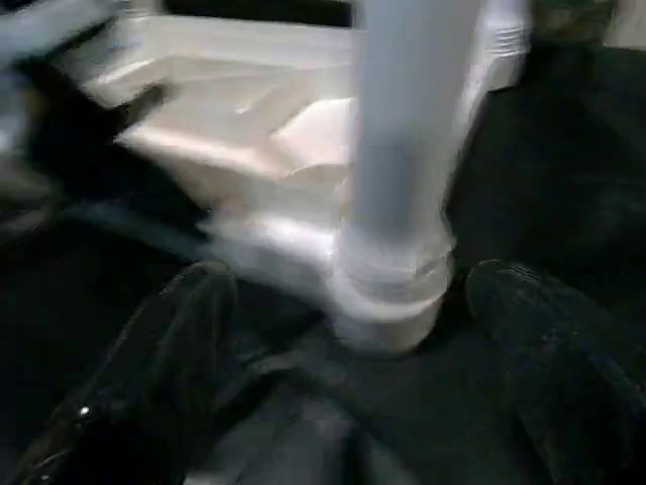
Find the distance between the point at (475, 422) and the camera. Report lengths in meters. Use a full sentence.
Measured from the camera, the point at (475, 422) is 0.176 m away.
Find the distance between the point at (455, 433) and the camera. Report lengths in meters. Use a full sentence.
Measured from the camera, the point at (455, 433) is 0.173 m away.
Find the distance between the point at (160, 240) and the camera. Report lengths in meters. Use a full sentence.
Measured from the camera, the point at (160, 240) is 0.281 m away.
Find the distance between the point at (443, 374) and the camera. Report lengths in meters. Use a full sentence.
Measured from the camera, the point at (443, 374) is 0.194 m away.
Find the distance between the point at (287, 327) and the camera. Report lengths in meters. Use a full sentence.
Measured from the camera, the point at (287, 327) is 0.222 m away.
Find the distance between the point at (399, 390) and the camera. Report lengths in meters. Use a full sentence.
Measured from the camera, the point at (399, 390) is 0.189 m away.
